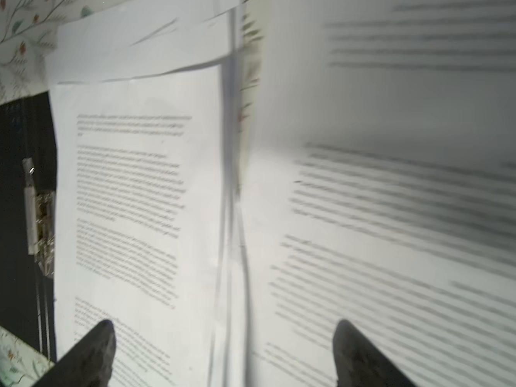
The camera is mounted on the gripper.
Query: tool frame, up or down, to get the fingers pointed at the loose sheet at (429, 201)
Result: Up
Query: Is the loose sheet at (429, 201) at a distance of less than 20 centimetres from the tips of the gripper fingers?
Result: Yes
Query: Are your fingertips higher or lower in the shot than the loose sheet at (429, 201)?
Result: Lower
